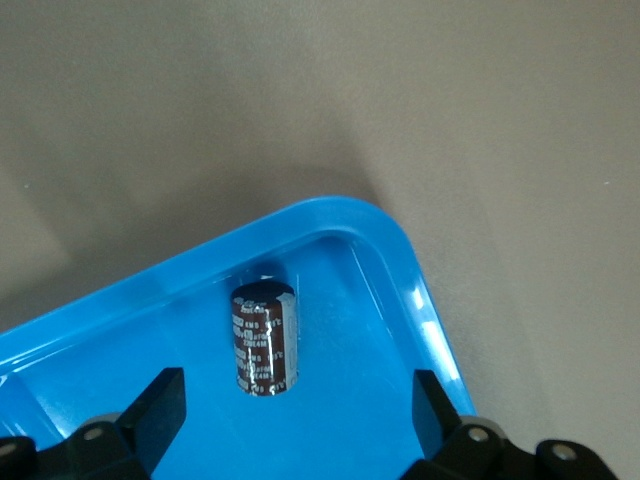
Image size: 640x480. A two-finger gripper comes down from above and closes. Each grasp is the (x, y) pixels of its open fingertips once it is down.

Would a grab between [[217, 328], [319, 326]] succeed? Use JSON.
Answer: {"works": true}

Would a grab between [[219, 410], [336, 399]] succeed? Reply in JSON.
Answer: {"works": false, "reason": "misses"}

